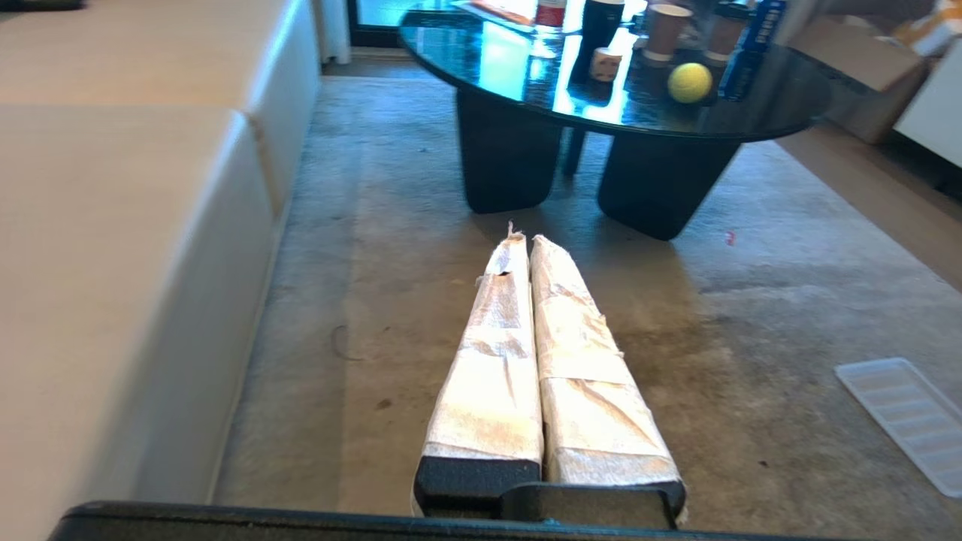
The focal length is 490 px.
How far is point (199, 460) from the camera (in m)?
0.523
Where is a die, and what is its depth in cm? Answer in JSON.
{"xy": [605, 64], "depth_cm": 89.5}
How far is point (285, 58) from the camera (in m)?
1.000
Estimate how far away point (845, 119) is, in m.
2.000
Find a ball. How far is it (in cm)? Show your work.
Position in the image: (691, 81)
Endpoints: (686, 63), (693, 103)
Apparent span = √((693 − 686)² + (103 − 63)²) = 41 px
True span ≈ 6.9 cm
Distance from the camera = focal length × true span / apparent span = 490 × 6.9 / 41 = 82.5 cm
